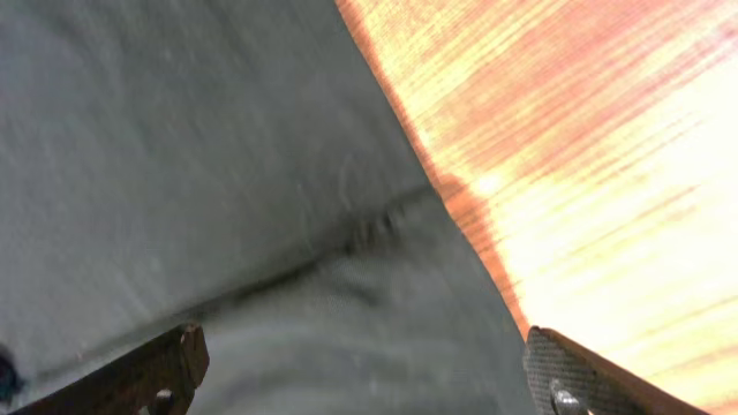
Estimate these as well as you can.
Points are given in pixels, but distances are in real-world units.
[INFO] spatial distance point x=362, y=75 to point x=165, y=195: 12.4 centimeters.
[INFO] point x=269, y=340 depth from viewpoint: 20.6 centimeters.
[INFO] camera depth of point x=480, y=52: 12.7 centimeters.
